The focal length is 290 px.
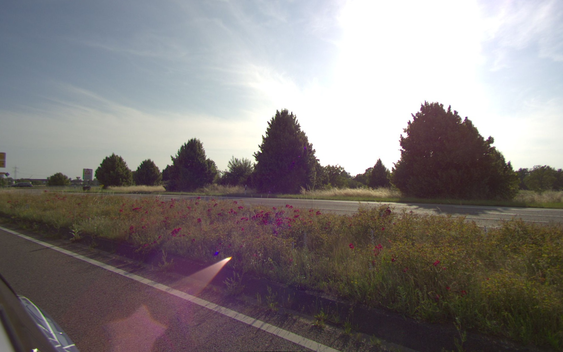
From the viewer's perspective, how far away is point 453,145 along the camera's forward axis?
71.5 ft

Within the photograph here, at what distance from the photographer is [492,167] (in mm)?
23086

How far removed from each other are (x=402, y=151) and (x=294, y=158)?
35.3 feet

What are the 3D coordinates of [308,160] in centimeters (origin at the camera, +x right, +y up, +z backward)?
(331, 152, -3096)

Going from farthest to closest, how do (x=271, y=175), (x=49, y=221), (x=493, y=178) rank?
(x=271, y=175) > (x=493, y=178) > (x=49, y=221)

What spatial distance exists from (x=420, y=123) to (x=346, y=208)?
1497 centimetres

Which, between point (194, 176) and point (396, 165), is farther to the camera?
point (194, 176)

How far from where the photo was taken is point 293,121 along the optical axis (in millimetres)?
33788

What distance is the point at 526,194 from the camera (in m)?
19.1

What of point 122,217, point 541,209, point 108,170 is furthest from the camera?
point 108,170

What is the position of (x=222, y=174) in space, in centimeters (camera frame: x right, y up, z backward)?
(-1175, 15, -6279)

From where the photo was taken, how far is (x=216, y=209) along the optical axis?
29.7 feet

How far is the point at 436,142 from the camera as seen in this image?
77.4 ft

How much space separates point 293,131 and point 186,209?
82.9 ft

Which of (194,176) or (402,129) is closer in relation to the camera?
(402,129)

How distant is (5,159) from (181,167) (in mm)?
41500

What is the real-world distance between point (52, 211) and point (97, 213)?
2.92 meters

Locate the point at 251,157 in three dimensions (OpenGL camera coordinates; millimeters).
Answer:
(-2869, 1943, -32964)

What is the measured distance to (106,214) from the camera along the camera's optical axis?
29.4 ft

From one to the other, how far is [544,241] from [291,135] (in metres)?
28.8

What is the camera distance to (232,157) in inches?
2386

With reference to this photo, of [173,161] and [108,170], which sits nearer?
[173,161]

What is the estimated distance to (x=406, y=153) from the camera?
24.2 m
